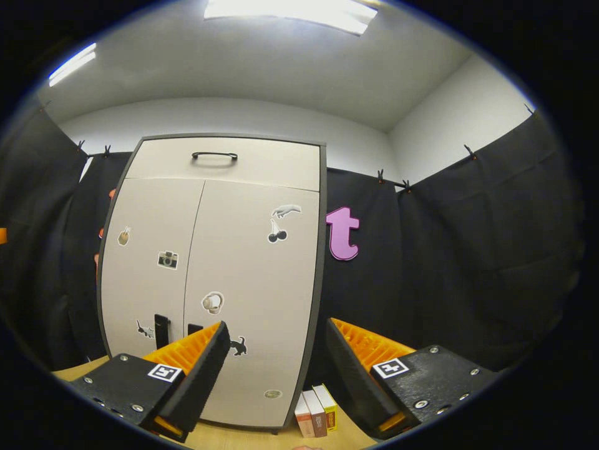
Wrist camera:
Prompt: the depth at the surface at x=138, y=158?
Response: about 39.5 centimeters

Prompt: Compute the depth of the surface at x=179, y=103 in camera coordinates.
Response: about 140.2 centimeters

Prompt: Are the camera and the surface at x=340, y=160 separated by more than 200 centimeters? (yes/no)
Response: no

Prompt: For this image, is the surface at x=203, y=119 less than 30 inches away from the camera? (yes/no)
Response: no

